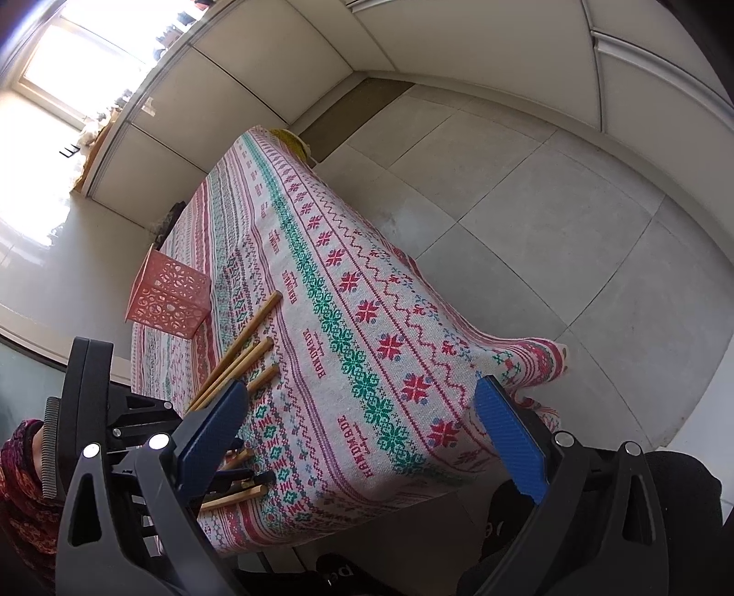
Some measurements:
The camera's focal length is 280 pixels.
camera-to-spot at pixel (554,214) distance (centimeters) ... 41.6
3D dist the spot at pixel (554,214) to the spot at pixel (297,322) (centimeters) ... 48.8
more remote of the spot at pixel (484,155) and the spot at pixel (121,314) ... spot at pixel (121,314)
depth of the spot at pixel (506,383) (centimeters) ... 13.9
